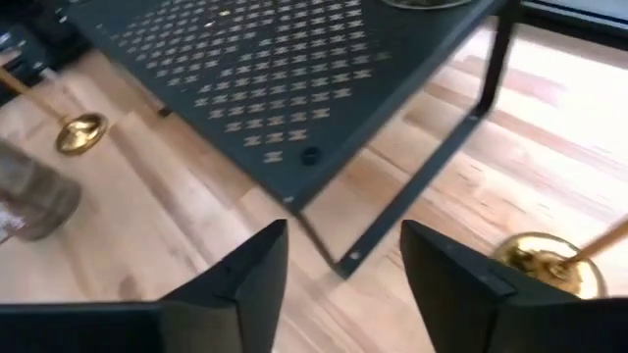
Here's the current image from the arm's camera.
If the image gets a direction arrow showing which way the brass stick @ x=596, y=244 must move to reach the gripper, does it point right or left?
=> Left.
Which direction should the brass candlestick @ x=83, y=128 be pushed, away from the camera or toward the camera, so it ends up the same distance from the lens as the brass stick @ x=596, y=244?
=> Toward the camera.
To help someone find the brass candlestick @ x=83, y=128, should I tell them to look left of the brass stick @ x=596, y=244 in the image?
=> Yes.
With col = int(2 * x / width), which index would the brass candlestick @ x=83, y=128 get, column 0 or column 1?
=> Column 0.
